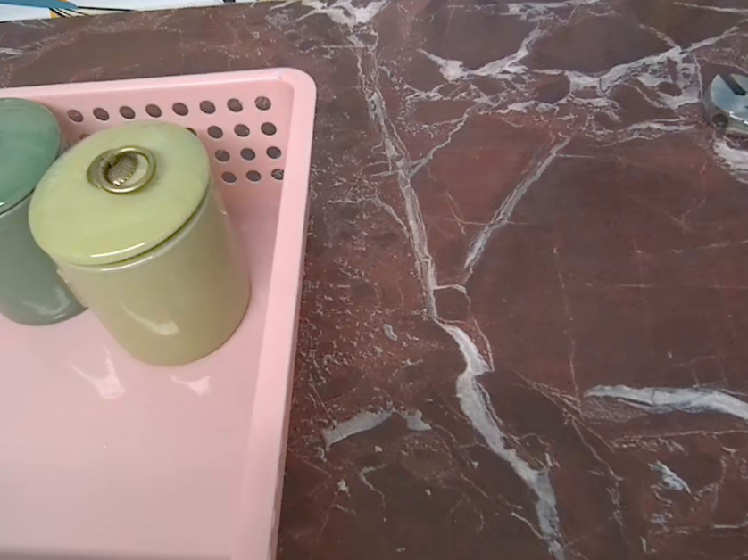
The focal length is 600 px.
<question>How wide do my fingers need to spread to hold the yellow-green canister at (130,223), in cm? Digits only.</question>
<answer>7.2</answer>
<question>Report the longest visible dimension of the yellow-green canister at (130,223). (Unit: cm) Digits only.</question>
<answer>10.8</answer>
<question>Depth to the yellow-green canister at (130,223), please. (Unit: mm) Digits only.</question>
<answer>241</answer>
